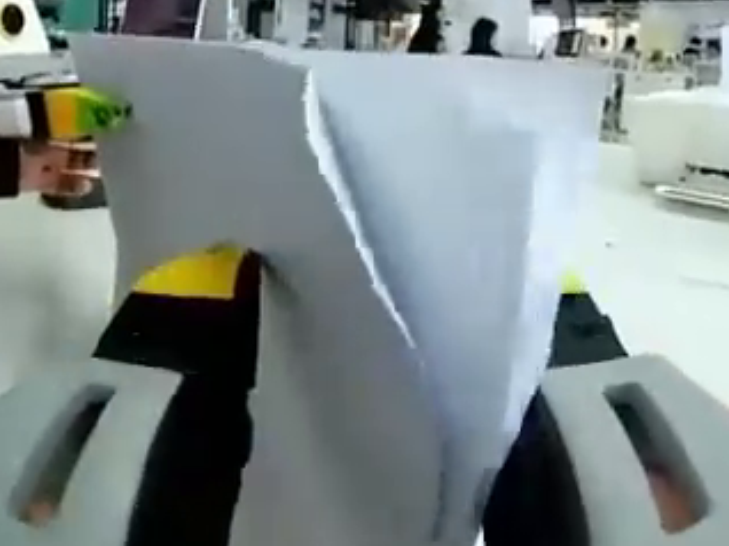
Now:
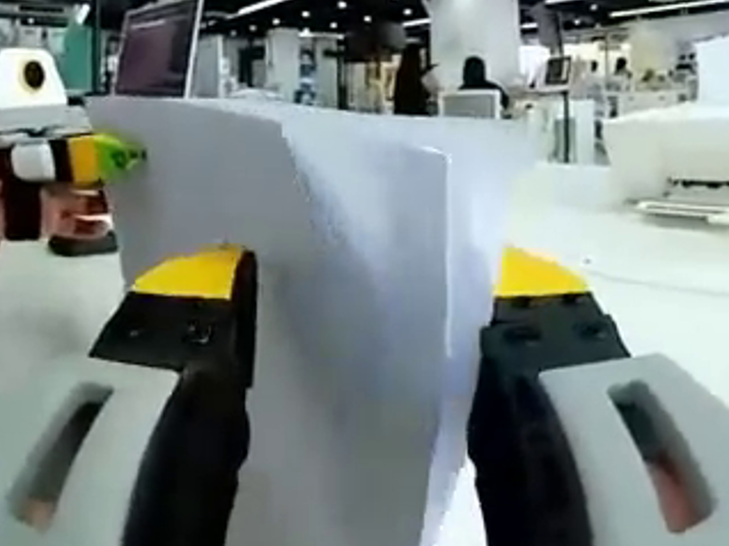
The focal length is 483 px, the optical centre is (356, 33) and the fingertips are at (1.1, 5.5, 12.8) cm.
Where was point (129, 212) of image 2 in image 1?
[117, 174]
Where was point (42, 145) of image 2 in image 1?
[18, 99]
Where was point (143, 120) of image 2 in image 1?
[152, 63]
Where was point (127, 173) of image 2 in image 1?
[110, 131]
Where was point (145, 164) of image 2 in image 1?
[132, 121]
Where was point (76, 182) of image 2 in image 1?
[57, 138]
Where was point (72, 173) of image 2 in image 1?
[50, 129]
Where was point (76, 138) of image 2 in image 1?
[56, 91]
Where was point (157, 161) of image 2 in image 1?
[160, 120]
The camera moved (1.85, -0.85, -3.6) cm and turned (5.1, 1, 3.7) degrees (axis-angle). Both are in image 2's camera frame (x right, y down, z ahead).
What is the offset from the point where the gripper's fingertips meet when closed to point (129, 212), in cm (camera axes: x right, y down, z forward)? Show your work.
In image 1: (117, 174)
Lens distortion: too large to triangulate
Depth: about 27.4 cm
Right of the camera: about -14.8 cm
Down from the camera: about 11.6 cm
From the fingertips = (right, down, depth) - fingertips = (-14.8, 11.6, 27.4) - (1.1, 5.5, 12.8) = (-15.9, 6.1, 14.6) cm
Between the fingers? no
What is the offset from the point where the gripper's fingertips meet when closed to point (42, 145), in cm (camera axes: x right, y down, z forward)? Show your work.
In image 1: (18, 99)
Lens distortion: too large to triangulate
Depth: about 25.1 cm
Right of the camera: about -19.8 cm
Down from the camera: about 7.0 cm
From the fingertips = (right, down, depth) - fingertips = (-19.8, 7.0, 25.1) - (1.1, 5.5, 12.8) = (-20.9, 1.5, 12.3) cm
Between the fingers? no
